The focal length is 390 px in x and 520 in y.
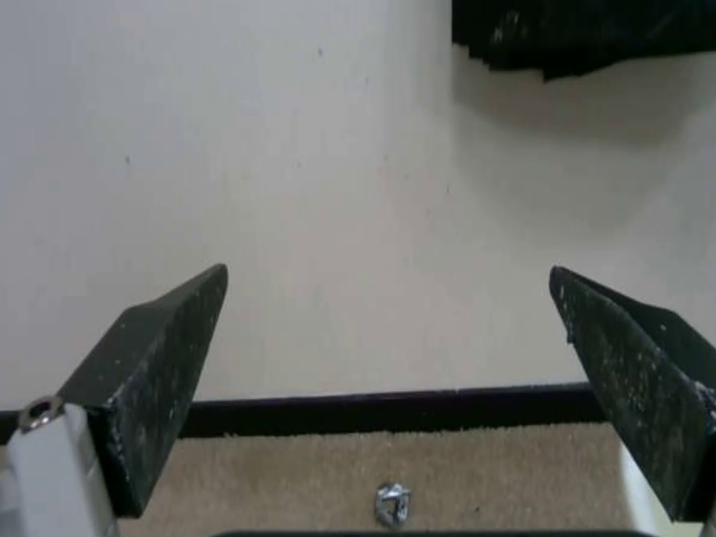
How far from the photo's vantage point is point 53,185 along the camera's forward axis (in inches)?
20.31

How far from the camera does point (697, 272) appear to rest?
51.0 cm

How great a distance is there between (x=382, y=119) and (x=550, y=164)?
20.7 cm

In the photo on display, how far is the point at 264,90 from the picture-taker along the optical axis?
0.463m

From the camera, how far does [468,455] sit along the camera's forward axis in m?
0.582

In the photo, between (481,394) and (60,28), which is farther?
(481,394)

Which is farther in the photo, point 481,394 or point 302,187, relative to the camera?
point 481,394

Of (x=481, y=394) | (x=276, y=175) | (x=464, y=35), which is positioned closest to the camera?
(x=464, y=35)

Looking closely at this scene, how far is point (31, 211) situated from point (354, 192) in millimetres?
440

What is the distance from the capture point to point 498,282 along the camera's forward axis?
1.765 ft

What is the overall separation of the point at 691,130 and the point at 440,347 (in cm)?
35.6

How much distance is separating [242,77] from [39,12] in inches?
9.08

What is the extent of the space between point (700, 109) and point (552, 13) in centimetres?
22.7

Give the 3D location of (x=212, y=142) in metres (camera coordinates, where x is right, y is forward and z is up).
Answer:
(-0.179, 0.487, 0.116)

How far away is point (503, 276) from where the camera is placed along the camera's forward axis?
534mm

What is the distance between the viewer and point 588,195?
488 millimetres

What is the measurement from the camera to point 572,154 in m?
0.473

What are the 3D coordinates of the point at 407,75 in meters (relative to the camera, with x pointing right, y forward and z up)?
(0.057, 0.450, 0.163)

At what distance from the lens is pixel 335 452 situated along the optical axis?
0.607 meters

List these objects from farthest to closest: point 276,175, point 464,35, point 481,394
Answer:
point 481,394, point 276,175, point 464,35

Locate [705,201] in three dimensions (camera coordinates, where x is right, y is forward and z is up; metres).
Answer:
(0.422, 0.479, 0.061)

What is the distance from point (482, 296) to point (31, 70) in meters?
0.600
